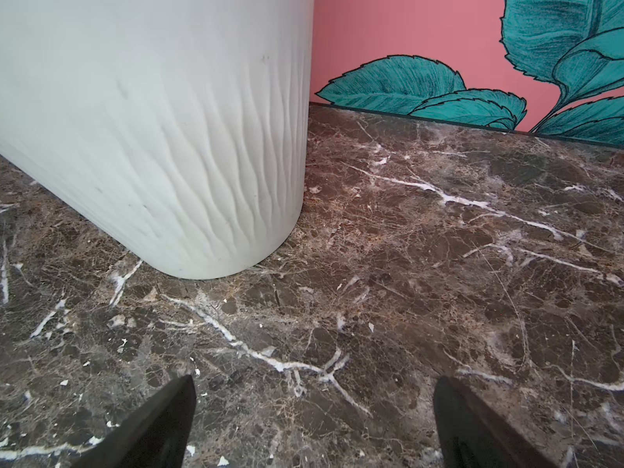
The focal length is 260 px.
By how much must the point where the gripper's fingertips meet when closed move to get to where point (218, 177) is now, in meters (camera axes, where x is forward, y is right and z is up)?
(0.078, -0.059, 0.087)

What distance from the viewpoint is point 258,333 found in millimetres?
254

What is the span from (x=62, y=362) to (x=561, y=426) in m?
0.444

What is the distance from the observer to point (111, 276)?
0.284m

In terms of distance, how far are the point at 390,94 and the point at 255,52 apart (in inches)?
14.76

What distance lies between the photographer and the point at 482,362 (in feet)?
0.789

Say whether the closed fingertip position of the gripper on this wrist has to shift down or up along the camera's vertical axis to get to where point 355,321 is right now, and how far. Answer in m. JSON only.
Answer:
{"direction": "down", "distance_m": 0.029}

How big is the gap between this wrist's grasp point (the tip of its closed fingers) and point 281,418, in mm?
159

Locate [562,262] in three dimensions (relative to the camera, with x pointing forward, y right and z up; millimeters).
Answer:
(293, 281, -30)

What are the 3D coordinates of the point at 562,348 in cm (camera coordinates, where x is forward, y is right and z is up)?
(24.7, 23.9, -10.2)

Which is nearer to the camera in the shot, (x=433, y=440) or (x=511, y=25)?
(x=433, y=440)

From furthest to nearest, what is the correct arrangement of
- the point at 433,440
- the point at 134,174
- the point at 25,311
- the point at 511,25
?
the point at 511,25
the point at 25,311
the point at 433,440
the point at 134,174

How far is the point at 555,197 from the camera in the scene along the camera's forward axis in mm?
340

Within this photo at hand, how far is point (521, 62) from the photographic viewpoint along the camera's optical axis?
14.67 inches

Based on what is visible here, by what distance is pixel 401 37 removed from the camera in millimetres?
383

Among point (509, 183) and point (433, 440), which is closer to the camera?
point (433, 440)

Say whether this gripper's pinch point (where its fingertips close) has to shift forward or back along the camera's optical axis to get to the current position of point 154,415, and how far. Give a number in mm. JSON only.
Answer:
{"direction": "back", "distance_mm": 20}

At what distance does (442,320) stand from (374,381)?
0.090 metres

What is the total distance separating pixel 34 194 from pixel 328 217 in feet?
1.261

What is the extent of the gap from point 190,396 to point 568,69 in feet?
1.805

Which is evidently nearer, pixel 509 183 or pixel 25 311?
pixel 25 311

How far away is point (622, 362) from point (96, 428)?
0.472 m

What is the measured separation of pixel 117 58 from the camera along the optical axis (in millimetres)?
101

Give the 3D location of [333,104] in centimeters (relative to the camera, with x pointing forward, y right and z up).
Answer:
(47.6, 3.9, 21.6)

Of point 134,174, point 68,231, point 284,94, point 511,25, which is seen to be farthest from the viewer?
point 511,25

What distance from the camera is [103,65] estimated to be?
10.1 cm

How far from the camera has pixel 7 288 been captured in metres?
0.278
